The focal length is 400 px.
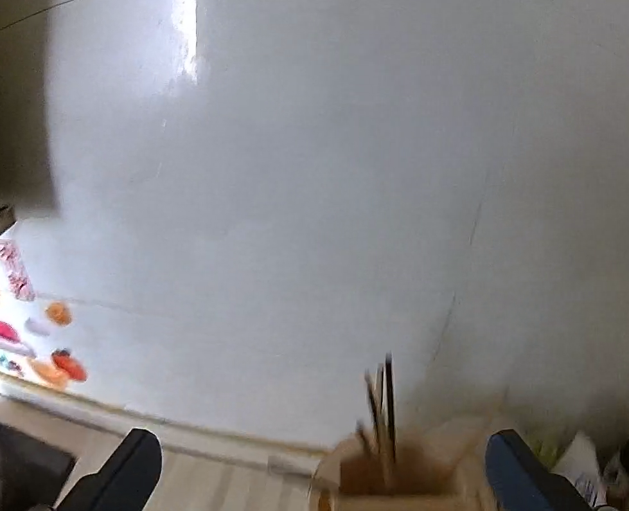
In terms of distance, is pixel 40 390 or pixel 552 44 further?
pixel 40 390

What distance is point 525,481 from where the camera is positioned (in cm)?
7.3

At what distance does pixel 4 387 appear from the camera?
1.459ft

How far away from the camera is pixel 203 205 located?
0.905 ft

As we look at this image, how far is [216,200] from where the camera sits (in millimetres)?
274

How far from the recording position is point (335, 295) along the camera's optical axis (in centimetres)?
30.3

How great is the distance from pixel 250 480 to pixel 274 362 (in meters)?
0.182

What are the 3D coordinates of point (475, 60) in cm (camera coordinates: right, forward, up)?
(9.5, 20.6, 12.3)

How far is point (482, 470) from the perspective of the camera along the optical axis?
9.88 inches

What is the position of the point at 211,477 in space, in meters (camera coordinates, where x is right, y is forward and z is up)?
(-0.126, 0.403, -0.260)

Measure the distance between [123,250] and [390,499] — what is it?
28.5 centimetres

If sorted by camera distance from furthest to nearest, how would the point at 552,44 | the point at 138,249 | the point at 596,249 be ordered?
1. the point at 138,249
2. the point at 596,249
3. the point at 552,44

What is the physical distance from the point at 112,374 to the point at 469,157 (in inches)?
16.31

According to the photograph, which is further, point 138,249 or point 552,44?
point 138,249

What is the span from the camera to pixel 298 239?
0.928 feet

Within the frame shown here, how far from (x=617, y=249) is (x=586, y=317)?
0.227 feet

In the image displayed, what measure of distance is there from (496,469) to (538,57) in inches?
9.20

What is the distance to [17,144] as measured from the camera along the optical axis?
260mm

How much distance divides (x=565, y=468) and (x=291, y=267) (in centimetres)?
33.5

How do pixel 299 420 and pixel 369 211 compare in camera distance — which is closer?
pixel 369 211

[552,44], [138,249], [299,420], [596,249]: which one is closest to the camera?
[552,44]

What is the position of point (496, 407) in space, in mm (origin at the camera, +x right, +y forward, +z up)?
(184, 344, -147)

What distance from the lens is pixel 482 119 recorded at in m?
0.224
